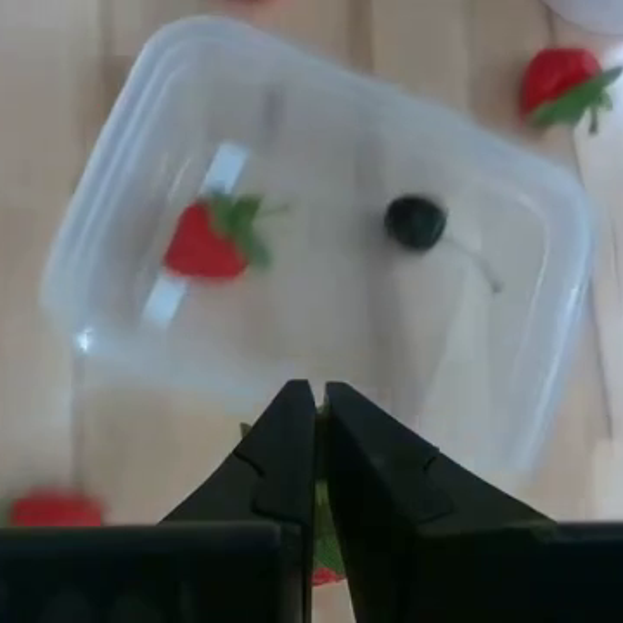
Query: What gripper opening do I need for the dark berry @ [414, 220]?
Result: 2.4 centimeters
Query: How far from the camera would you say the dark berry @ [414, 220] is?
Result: 22.9 centimeters
